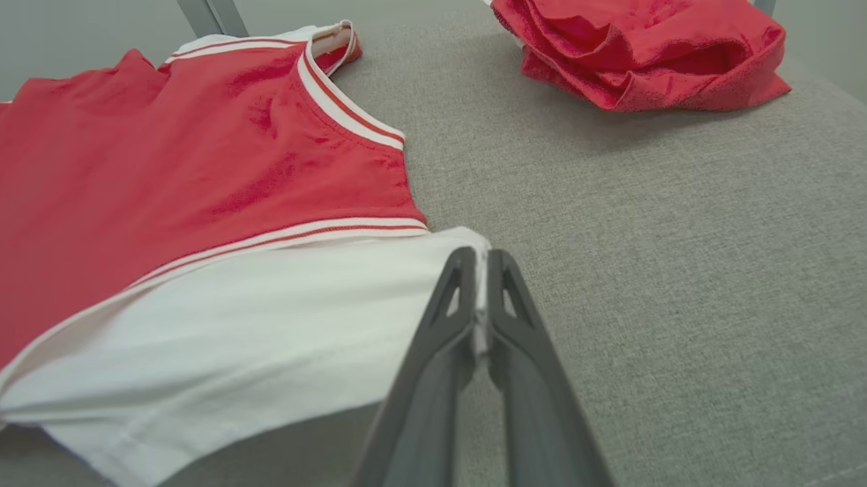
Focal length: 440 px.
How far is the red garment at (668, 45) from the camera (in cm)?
23.8
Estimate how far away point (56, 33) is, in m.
0.625
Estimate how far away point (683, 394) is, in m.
0.139
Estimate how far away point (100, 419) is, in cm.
12.3
